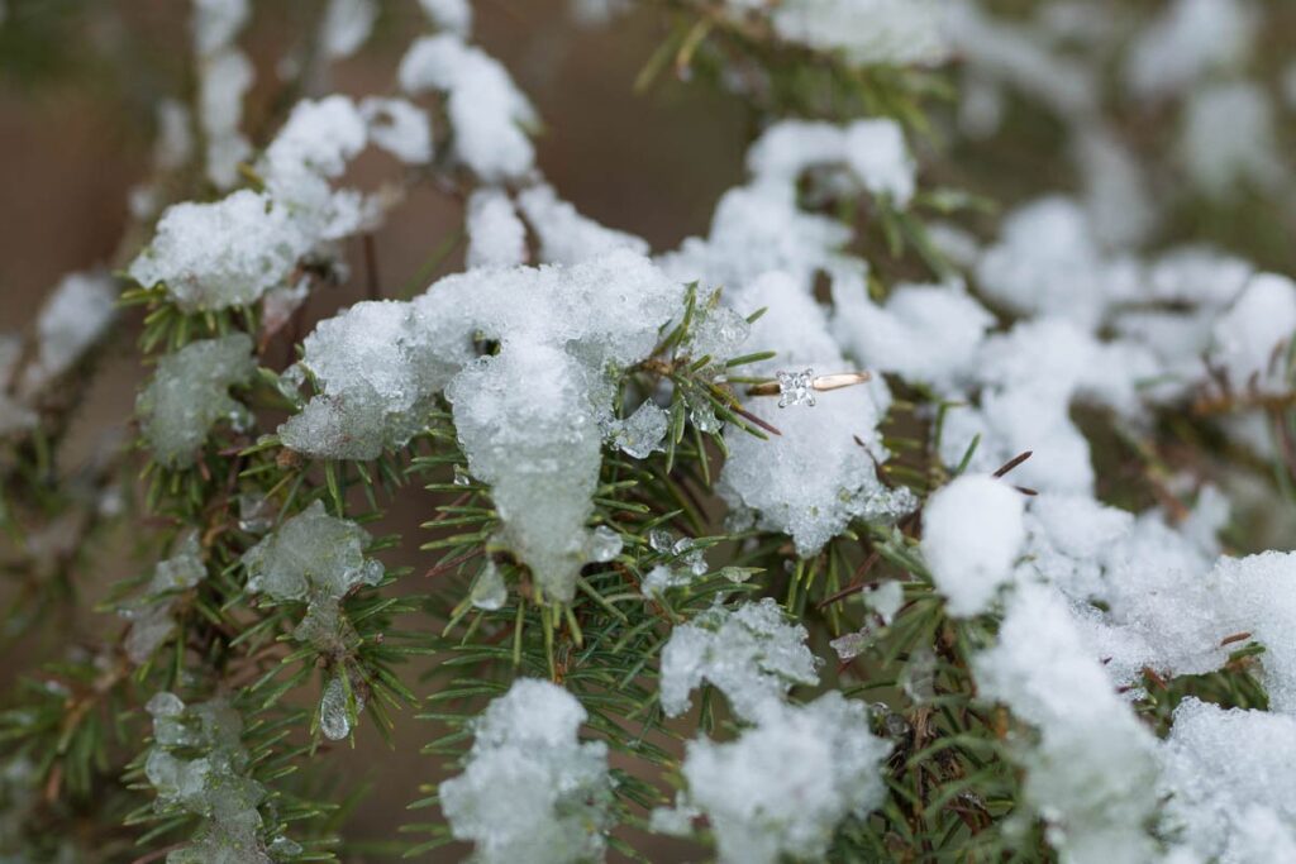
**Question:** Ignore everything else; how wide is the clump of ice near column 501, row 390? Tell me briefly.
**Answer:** The clump of ice near column 501, row 390: about 4.9 cm.

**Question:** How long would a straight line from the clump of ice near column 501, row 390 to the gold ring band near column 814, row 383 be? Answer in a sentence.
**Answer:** It's about 4.2 cm.

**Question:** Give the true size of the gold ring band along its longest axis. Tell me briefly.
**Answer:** Estimated 1.7 cm.

